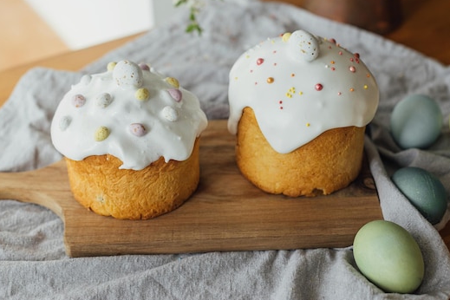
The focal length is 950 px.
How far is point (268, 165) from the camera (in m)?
0.733
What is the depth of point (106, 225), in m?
0.714
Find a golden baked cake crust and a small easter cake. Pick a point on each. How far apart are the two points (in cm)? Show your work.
Golden baked cake crust: at (133, 185), depth ≈ 70.3 cm
Small easter cake: at (301, 114), depth ≈ 70.0 cm
Gap across the image ≈ 13.5 cm
Depth gap = 70.3 - 70.0 = 0.3 cm
Straight-line distance = √(gap across the image² + depth gap²) = √(13.5² + 0.3²) = 13.5 cm
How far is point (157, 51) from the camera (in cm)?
94.8
